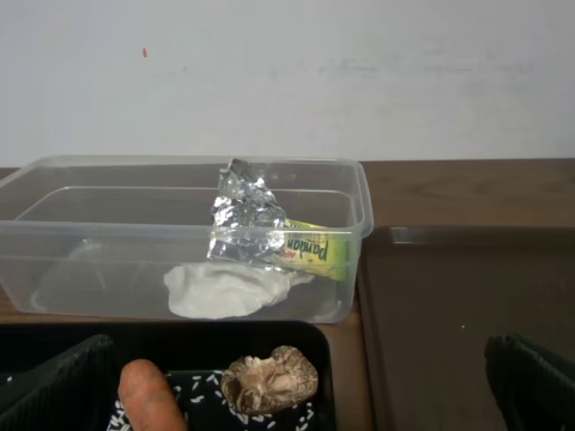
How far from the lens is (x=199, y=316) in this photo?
0.329 m

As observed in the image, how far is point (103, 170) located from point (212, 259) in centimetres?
18.9

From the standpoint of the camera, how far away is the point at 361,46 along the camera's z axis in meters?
0.534

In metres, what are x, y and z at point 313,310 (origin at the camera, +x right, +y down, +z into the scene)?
(0.021, 0.078, 0.317)

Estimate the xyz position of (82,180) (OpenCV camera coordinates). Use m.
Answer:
(-0.212, -0.036, 0.409)

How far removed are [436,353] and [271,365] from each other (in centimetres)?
12.8

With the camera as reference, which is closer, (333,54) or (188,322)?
(188,322)

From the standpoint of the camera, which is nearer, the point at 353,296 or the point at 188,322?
the point at 188,322

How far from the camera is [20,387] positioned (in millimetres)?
68

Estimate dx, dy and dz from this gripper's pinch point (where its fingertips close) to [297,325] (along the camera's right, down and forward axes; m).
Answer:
(0.004, 0.043, 0.177)

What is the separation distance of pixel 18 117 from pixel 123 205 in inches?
12.46

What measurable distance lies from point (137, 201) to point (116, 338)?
171mm

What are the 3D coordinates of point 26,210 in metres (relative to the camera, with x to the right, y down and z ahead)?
(-0.245, -0.005, 0.375)

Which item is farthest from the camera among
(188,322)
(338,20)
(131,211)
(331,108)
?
(331,108)

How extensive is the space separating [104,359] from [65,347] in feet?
0.760

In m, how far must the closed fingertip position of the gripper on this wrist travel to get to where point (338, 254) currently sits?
0.188

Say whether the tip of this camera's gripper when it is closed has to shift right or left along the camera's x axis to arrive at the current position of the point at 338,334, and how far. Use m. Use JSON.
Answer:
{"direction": "right", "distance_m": 0.038}

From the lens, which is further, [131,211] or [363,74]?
[363,74]

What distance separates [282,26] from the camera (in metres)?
0.524

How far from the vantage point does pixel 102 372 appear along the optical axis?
9.0cm

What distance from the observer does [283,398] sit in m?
0.247

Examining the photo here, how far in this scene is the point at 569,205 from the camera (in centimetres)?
48.2

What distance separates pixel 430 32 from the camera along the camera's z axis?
0.524 meters

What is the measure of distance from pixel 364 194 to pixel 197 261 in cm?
14.0

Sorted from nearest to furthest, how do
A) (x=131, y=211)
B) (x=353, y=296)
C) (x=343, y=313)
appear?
(x=343, y=313) → (x=353, y=296) → (x=131, y=211)

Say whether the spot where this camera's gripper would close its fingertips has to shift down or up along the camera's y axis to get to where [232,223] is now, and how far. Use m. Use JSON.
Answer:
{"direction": "up", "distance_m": 0.027}

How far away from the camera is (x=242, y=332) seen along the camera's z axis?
0.277 meters
